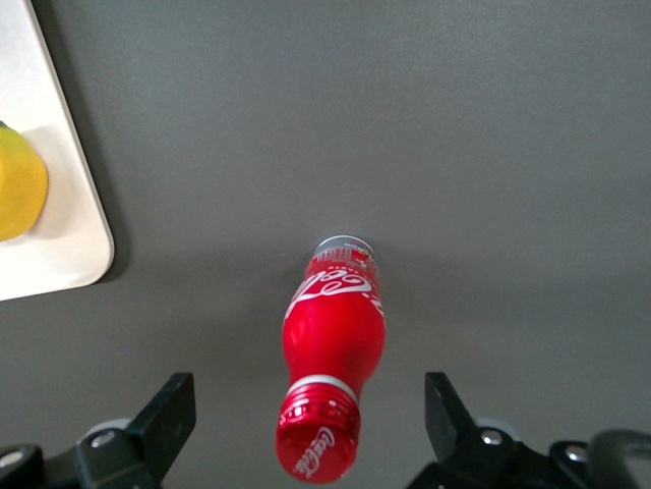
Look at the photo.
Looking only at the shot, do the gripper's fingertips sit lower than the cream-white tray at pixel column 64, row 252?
Yes.

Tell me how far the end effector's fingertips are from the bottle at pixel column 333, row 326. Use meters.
0.024 m.

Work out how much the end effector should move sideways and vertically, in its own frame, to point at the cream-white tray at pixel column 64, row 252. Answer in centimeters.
19.3 cm to the left / 3.0 cm up.

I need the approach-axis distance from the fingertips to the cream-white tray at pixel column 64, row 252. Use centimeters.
14.4 cm.

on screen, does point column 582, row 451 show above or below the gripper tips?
Below.

